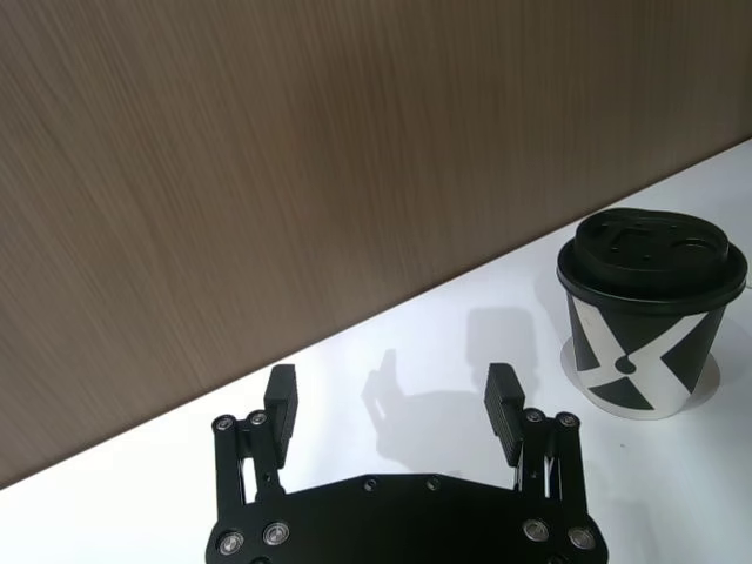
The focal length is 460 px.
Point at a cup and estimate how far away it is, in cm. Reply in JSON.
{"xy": [650, 310], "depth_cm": 21.5}
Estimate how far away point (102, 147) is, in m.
0.284
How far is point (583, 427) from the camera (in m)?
0.270
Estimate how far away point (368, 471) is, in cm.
27.6
